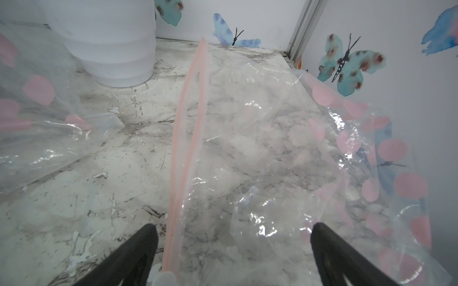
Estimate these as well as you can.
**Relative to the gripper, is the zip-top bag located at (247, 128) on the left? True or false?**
False.

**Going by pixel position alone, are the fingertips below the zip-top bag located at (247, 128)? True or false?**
True.

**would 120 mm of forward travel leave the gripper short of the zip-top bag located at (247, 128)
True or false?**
True.

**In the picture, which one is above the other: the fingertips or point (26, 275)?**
The fingertips.

